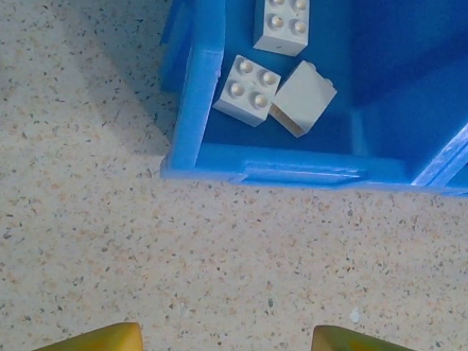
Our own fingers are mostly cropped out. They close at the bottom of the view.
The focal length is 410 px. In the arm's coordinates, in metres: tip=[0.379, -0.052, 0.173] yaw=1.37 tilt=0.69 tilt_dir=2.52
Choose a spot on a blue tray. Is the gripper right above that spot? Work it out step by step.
Blue tray: pixel (263, 170)
Going straight down, the gripper lands at: (143, 291)
Offset right in the image ≈ 0.054 m
Offset up in the image ≈ 0.065 m
Image right, in the arm's axes = (cos(yaw), sin(yaw)) = (cos(1.37), sin(1.37)) = (0.199, 0.980)
Image up, in the arm's axes = (-sin(yaw), cos(yaw)) = (-0.980, 0.199)
Move = offset right × image right + offset up × image up = 0.054 × (0.199, 0.980) + 0.065 × (-0.980, 0.199) = (-0.053, 0.066) m
Goal = tip + move = (0.379, -0.052) + (-0.053, 0.066) = (0.326, 0.014) m
Distance to move = √((-0.053)² + 0.066²) = 0.085 m
Lined up (within 0.02 m)? 0.085 ≥ 0.02, so no
